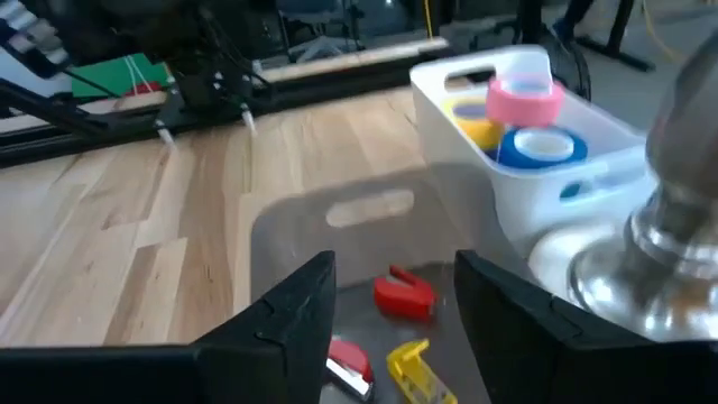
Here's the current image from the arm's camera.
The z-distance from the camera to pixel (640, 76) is 229.7cm.
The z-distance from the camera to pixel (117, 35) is 29.9cm.
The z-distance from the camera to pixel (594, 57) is 262.0cm.
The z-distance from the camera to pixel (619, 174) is 22.0cm.
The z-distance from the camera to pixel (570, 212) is 23.4cm.
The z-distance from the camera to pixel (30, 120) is 54.1cm.
